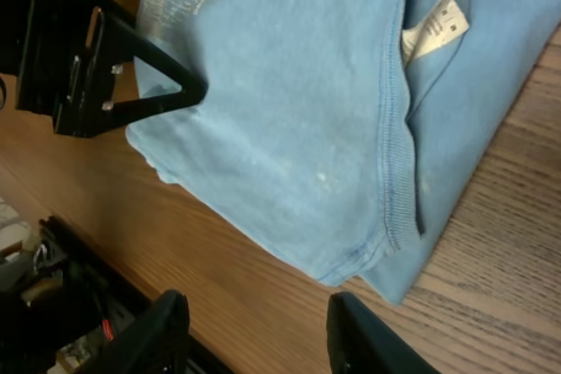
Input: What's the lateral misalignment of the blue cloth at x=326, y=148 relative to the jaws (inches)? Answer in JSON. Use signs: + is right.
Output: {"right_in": 1.5}
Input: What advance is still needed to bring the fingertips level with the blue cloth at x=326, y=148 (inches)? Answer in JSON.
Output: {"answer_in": 5.5}
